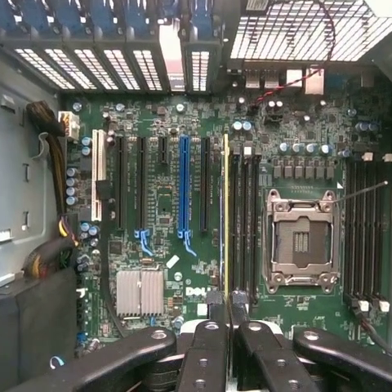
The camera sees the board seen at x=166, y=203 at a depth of 317 millimeters.
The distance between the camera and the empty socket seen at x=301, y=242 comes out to 313 millimeters.
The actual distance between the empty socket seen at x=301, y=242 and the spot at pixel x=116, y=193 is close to 185 millimeters.
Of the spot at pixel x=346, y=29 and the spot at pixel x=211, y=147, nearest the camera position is the spot at pixel x=346, y=29.
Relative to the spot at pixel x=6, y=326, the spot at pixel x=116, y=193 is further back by 112 millimeters.
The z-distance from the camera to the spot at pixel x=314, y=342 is 97 millimeters.
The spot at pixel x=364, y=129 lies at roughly 310 millimeters from the camera.
